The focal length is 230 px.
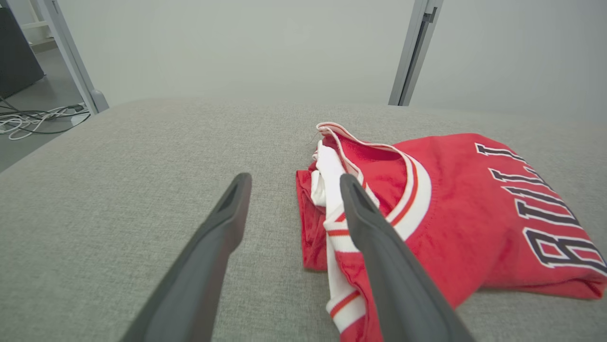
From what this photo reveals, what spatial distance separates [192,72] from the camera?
701 mm

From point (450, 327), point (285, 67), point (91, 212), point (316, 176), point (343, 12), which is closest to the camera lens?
point (450, 327)

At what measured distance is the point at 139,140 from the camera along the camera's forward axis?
0.29m

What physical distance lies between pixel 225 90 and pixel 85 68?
0.49 m

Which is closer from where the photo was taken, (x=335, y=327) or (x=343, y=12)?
(x=335, y=327)

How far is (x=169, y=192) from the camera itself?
0.708 ft

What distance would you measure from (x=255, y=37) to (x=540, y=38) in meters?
0.73

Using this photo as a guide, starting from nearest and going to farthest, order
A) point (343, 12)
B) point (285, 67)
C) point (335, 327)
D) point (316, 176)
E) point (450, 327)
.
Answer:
point (450, 327)
point (335, 327)
point (316, 176)
point (343, 12)
point (285, 67)

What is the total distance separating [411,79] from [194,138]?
0.62 m

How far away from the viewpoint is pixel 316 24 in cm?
58.7

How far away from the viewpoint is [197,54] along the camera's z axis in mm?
664

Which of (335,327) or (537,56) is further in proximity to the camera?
(537,56)

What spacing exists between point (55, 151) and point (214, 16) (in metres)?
0.50

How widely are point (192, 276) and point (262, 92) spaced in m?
0.70

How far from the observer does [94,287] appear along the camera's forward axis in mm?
150

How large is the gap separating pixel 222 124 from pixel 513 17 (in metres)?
0.73

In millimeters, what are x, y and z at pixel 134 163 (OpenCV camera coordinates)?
(-185, -2, 252)

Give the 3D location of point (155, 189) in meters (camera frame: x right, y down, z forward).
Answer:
(-0.140, 0.024, 0.219)

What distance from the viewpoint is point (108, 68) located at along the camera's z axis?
727 mm

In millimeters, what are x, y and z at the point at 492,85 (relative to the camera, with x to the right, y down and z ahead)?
(537, -223, 633)

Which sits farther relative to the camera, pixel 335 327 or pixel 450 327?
pixel 335 327

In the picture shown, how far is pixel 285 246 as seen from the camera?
0.17m

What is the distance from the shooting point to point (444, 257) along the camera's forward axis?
136mm
